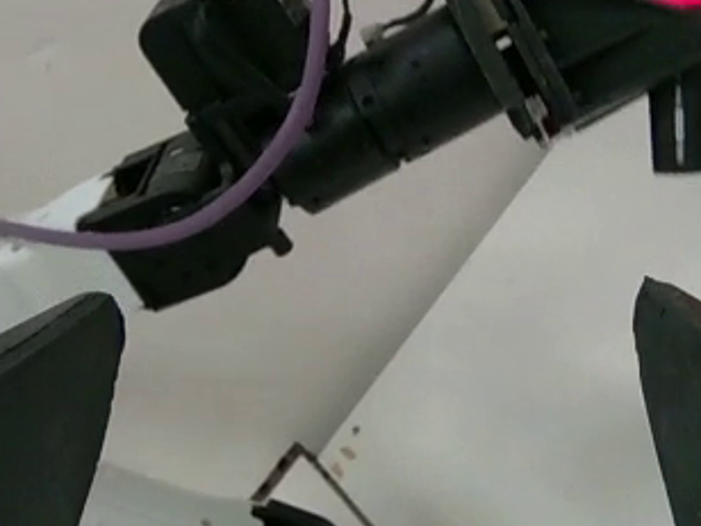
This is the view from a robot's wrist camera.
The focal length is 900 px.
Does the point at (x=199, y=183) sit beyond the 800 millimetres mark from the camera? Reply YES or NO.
NO.

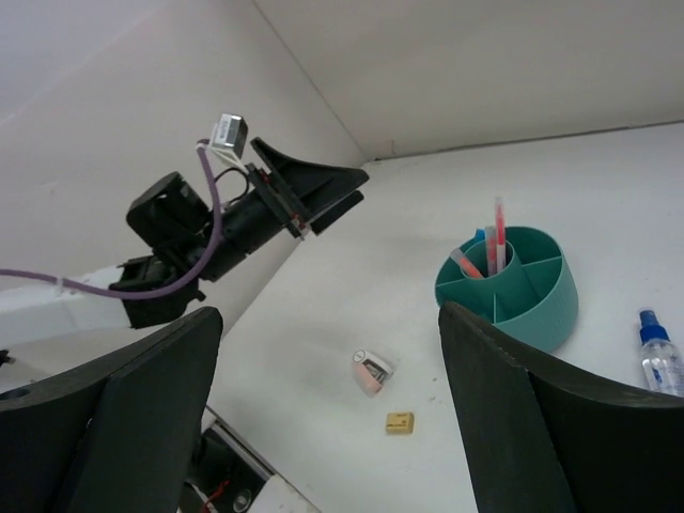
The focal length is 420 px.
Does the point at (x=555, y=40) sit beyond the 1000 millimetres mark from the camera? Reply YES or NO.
NO.

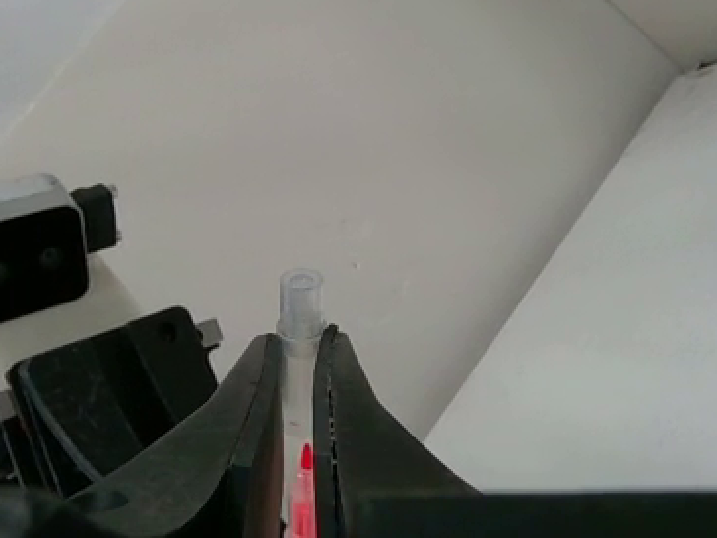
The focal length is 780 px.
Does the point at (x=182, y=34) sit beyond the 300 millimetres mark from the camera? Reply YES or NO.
YES.

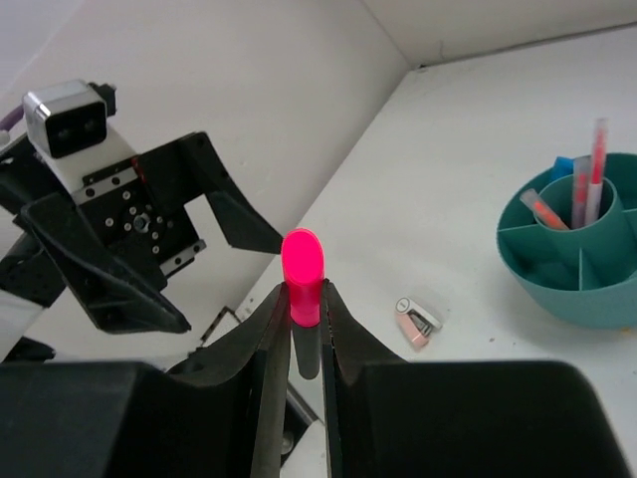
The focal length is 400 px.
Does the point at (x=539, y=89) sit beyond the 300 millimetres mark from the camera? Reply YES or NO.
YES.

